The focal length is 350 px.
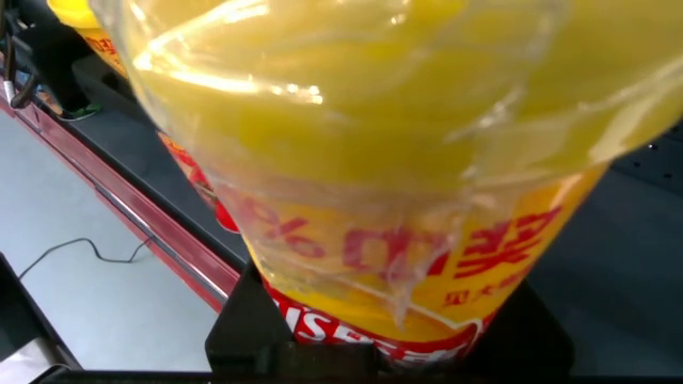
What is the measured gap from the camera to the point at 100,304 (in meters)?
1.282

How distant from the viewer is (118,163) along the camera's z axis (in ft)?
1.297

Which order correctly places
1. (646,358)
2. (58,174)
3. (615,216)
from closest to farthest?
(646,358) < (615,216) < (58,174)

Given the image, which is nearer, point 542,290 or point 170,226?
point 542,290

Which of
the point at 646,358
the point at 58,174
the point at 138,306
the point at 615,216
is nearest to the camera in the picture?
the point at 646,358

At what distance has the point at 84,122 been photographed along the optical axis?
0.446m

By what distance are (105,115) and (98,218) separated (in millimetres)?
1271

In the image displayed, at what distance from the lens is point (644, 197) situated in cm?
32.2

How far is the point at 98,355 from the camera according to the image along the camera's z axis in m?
1.186

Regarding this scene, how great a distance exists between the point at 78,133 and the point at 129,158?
3.93 inches

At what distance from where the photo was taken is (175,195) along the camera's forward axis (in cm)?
36.0

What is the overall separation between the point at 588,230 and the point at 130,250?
150.7 centimetres

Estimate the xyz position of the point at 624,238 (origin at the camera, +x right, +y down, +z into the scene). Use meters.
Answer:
(0.243, 0.039, 0.297)

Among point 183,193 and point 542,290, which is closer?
point 542,290

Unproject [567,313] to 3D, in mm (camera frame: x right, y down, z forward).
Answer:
(172, 91, 263)

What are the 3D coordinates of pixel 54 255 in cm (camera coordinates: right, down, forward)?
(-115.3, 25.4, 141.5)

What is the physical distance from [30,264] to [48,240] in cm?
10.5

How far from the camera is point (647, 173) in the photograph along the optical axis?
326 mm

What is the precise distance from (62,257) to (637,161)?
1787 millimetres

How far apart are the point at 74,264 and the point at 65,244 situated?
0.113 m

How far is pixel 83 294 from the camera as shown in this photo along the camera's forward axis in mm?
1312

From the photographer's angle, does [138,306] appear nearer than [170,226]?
No

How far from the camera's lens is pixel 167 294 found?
4.127 ft
